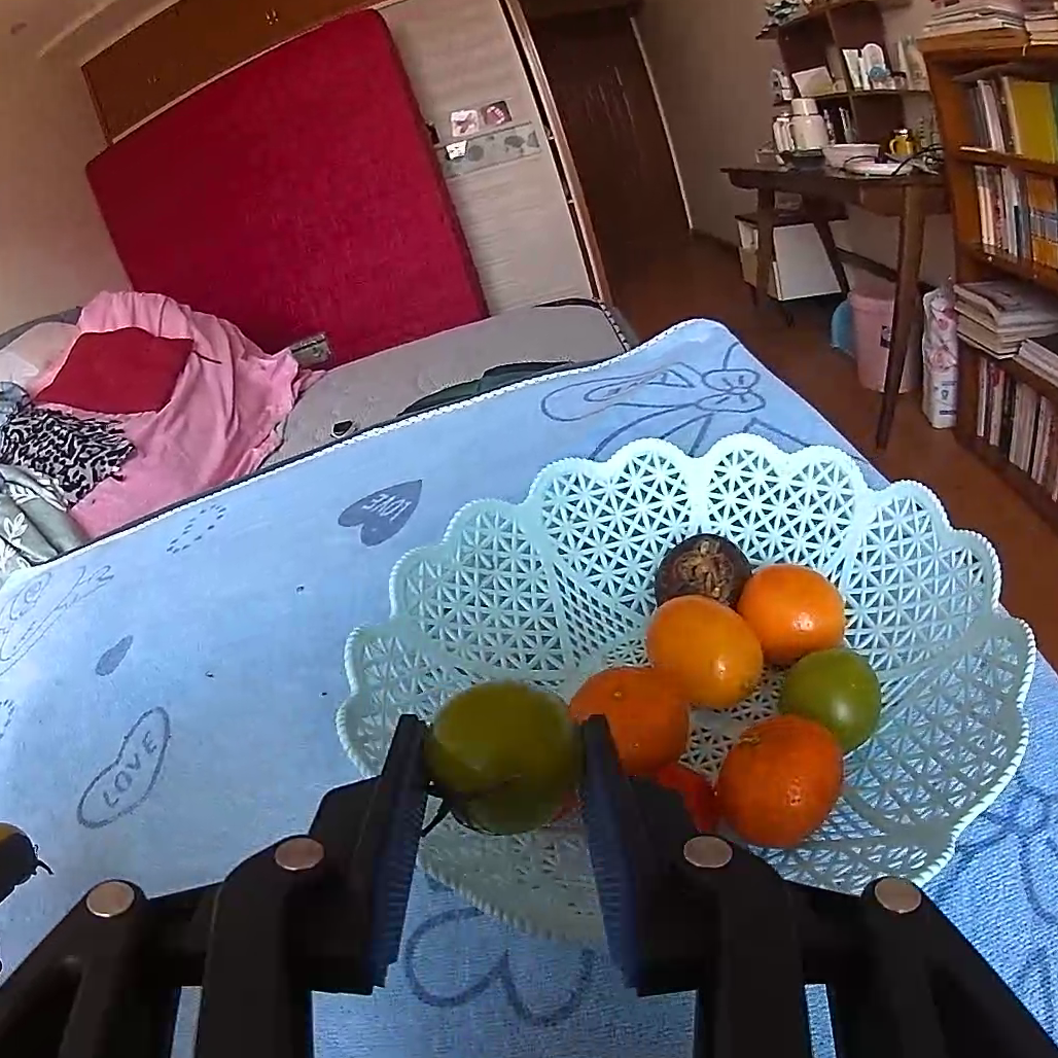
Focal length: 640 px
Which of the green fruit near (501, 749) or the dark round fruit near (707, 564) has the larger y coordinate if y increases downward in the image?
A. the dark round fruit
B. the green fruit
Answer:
B
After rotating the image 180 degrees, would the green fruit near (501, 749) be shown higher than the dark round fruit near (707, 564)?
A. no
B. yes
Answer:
B
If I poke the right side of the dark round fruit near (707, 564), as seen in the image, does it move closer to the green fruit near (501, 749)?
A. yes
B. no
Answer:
A
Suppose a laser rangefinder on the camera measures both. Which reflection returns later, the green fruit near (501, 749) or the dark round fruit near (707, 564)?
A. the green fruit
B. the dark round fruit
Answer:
B
